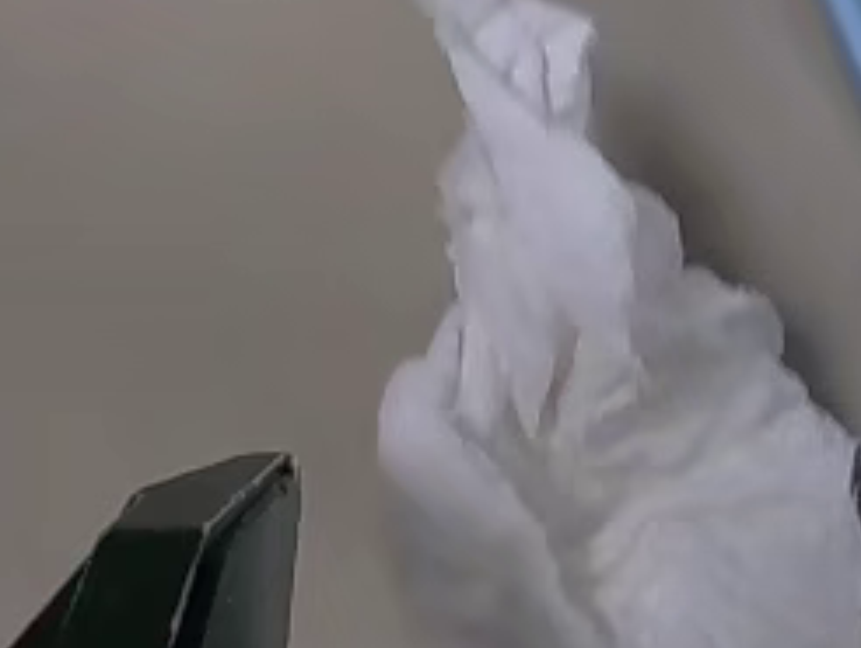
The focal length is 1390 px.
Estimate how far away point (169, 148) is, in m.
0.145
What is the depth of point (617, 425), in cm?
11.4
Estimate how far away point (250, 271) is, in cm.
14.2
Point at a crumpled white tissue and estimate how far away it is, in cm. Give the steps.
Position in the image: (628, 530)
Edges: (385, 485), (827, 413)
Size in the image = sqrt((827 - 385)^2 + (485 - 413)^2) = 448 px
Real size: about 3.9 cm
Distance = focal length * real size / size in the image = 1390 * 3.9 / 448 = 12.1 cm
